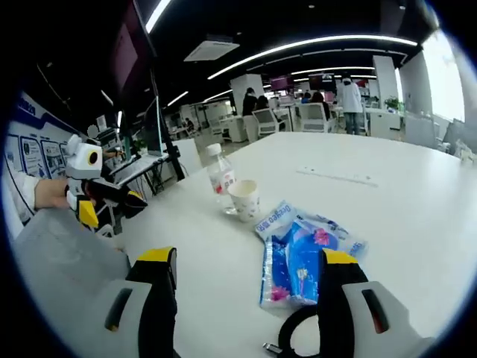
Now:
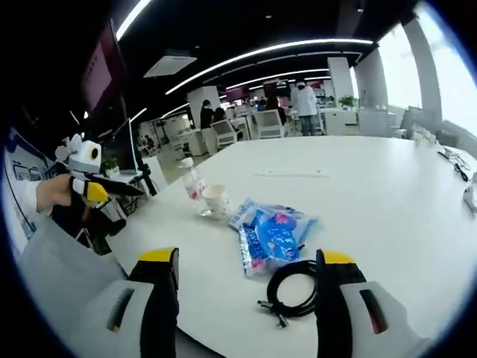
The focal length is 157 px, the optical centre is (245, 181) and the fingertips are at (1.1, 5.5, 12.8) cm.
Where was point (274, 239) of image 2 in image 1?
[307, 265]
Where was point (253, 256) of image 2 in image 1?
[275, 282]
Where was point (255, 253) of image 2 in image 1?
[279, 279]
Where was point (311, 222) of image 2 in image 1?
[356, 247]
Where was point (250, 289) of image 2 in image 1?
[263, 322]
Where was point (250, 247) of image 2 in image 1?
[274, 268]
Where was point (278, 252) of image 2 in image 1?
[307, 287]
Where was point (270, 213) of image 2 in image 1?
[309, 229]
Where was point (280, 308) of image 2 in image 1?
[290, 354]
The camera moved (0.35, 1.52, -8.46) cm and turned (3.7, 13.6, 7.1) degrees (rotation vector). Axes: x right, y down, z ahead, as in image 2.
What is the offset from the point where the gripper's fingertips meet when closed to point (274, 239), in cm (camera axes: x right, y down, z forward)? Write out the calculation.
Same point in image 1: (307, 265)
Lens distortion: too large to triangulate
Estimated depth ≈ 29.3 cm
Right of the camera ≈ 5.7 cm
Down from the camera ≈ 11.4 cm
From the fingertips = (right, down, depth) - fingertips = (5.7, 11.4, 29.3) - (1.1, 5.5, 12.8) = (4.6, 5.9, 16.5) cm
Between the fingers? no
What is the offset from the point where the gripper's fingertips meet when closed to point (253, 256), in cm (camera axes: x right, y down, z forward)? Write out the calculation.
Same point in image 1: (275, 282)
Lens distortion: too large to triangulate
Estimated depth ≈ 28.6 cm
Right of the camera ≈ 1.4 cm
Down from the camera ≈ 14.8 cm
From the fingertips = (right, down, depth) - fingertips = (1.4, 14.8, 28.6) - (1.1, 5.5, 12.8) = (0.3, 9.3, 15.8) cm
Between the fingers? no
